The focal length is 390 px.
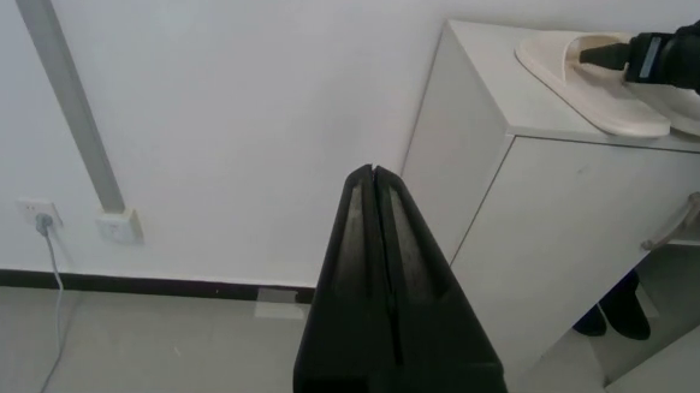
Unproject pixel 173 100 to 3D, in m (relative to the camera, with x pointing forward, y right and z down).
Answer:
(0.657, -0.298, -0.163)

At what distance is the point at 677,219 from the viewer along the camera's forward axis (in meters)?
0.454

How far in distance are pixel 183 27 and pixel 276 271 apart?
0.606 meters

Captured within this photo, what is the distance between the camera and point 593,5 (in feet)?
1.888

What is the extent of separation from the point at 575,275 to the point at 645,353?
458 mm

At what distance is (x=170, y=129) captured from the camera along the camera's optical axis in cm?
69.4

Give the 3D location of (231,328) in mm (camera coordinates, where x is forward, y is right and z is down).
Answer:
(1009, -306, 341)

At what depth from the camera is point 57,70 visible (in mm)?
594

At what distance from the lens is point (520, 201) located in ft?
1.343

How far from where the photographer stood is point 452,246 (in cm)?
48.0

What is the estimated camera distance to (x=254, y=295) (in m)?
1.046

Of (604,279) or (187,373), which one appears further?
(187,373)

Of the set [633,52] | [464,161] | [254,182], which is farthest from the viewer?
[254,182]

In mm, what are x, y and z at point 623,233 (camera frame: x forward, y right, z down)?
(466, 321, 44)

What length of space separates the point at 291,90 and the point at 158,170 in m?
0.322

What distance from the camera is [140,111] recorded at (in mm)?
668

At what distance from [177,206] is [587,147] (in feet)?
2.451

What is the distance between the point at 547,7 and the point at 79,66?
721 millimetres

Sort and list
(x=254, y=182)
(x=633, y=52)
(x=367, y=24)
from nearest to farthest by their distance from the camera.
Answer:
1. (x=633, y=52)
2. (x=367, y=24)
3. (x=254, y=182)

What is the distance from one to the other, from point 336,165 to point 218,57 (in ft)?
0.922

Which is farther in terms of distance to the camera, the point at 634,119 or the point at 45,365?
the point at 45,365

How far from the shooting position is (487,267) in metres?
0.489

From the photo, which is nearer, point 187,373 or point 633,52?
point 633,52
